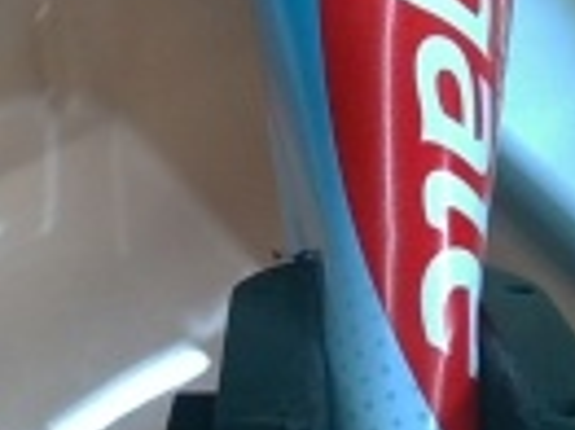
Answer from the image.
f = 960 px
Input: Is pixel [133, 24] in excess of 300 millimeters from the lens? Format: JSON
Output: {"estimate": false}
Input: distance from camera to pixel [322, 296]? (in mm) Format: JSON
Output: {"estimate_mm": 92}
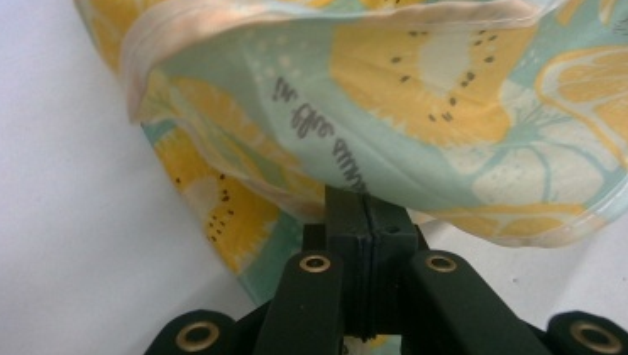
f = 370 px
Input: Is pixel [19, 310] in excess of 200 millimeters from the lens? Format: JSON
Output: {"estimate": false}
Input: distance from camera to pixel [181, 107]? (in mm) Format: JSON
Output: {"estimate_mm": 86}
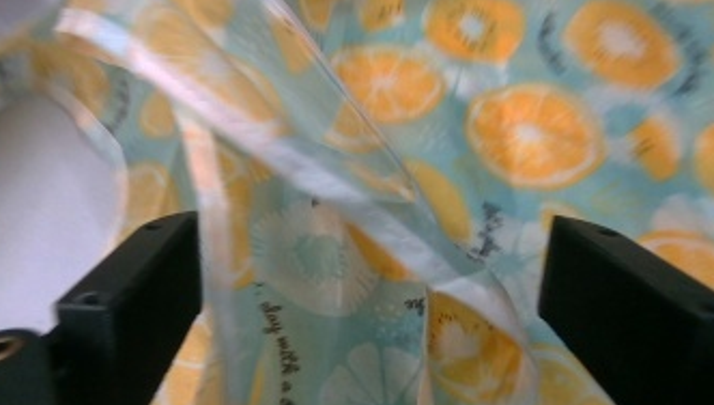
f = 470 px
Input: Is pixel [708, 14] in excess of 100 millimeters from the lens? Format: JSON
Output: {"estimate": true}
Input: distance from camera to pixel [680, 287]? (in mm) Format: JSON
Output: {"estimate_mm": 74}
